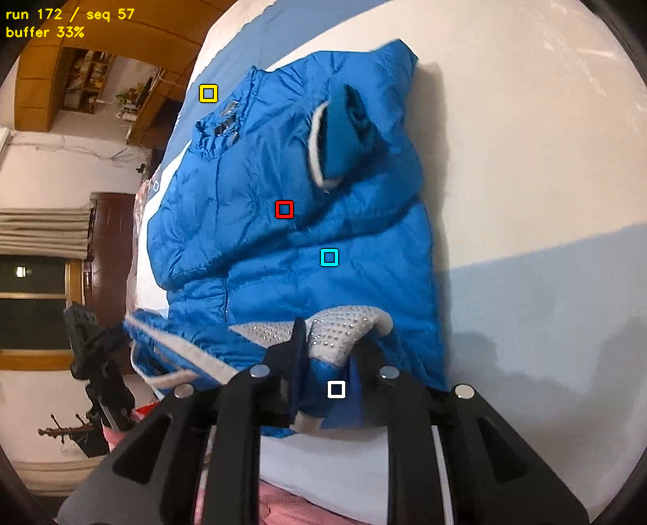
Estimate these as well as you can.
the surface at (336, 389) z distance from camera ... 9.0 cm
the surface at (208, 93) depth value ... 38.8 cm
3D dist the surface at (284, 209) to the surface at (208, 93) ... 42.7 cm
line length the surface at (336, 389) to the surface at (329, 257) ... 11.2 cm
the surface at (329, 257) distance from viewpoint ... 18.7 cm
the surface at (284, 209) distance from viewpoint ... 19.2 cm
